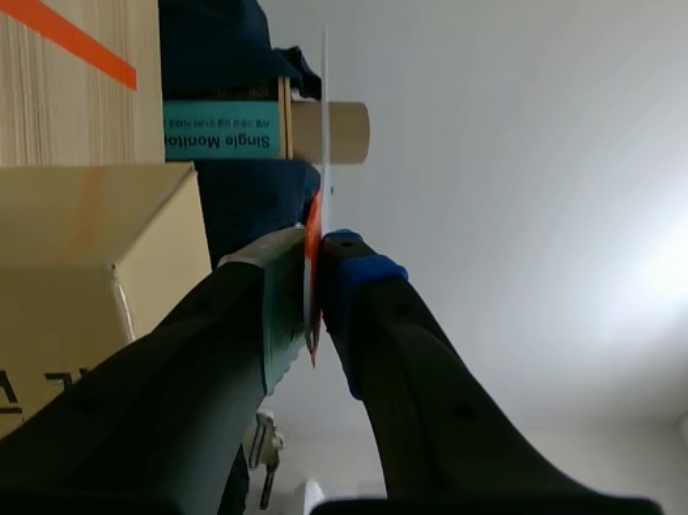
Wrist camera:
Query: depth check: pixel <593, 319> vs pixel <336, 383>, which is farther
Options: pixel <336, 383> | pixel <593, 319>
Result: pixel <336, 383>
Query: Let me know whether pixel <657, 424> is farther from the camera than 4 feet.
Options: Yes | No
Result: Yes
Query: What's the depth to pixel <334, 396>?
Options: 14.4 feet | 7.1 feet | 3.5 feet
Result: 7.1 feet
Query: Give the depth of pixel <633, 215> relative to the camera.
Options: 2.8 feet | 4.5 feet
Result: 4.5 feet
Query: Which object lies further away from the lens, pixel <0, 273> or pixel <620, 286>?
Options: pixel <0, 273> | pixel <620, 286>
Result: pixel <620, 286>
